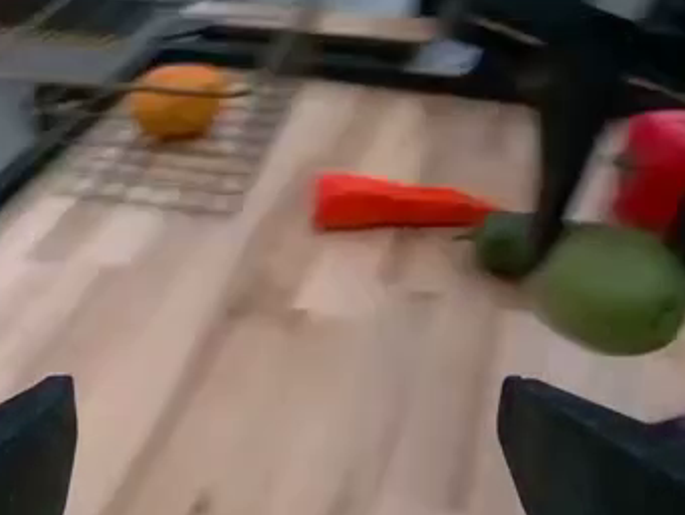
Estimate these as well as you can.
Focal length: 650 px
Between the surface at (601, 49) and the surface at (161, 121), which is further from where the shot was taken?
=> the surface at (161, 121)
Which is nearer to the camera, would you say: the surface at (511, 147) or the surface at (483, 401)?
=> the surface at (483, 401)
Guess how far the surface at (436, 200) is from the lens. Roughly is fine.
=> about 50 centimetres
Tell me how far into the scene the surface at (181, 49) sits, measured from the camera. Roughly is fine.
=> about 72 centimetres
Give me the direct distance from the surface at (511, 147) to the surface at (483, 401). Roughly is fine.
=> about 28 centimetres
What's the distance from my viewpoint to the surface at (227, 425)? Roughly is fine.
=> about 37 centimetres
